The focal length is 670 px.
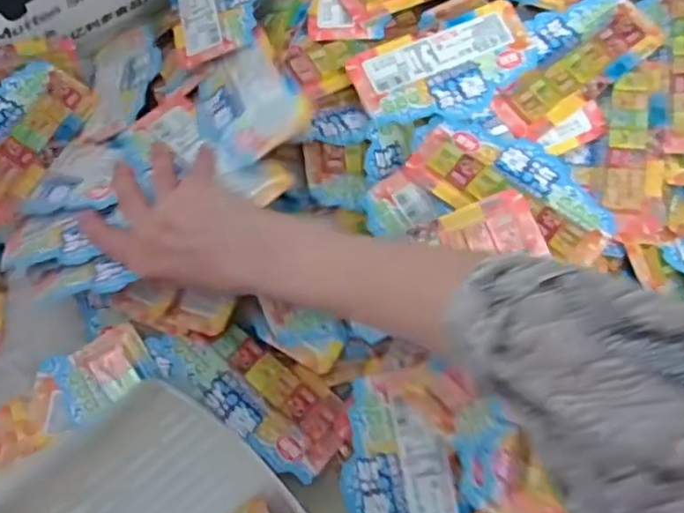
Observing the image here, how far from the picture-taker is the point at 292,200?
19.87 inches

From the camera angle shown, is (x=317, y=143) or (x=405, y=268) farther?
(x=317, y=143)

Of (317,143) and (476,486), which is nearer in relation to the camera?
(476,486)

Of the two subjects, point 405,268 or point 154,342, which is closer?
point 405,268

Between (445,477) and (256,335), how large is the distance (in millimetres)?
160

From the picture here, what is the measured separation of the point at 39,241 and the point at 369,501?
0.976 feet

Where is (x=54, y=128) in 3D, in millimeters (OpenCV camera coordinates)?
(-234, -104, 517)

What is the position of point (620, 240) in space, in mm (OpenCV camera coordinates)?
(204, -14, 515)

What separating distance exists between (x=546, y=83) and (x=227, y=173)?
0.26 m

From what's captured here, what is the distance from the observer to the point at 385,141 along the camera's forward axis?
1.725 ft

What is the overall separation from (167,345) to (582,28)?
40.9 cm

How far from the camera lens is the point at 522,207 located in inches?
18.87

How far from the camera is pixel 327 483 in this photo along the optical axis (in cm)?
48.1

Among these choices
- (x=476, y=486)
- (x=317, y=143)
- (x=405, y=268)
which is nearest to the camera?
(x=405, y=268)

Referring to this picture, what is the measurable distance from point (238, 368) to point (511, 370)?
9.24 inches

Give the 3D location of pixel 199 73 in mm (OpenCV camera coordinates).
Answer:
(-115, -147, 516)

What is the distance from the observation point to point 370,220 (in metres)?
0.50

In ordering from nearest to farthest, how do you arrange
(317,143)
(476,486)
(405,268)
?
1. (405,268)
2. (476,486)
3. (317,143)

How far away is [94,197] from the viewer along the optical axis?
0.47m

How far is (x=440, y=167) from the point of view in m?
0.50

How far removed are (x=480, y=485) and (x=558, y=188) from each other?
21.6 cm

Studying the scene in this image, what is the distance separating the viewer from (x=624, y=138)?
0.52 metres

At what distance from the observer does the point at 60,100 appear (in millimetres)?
528
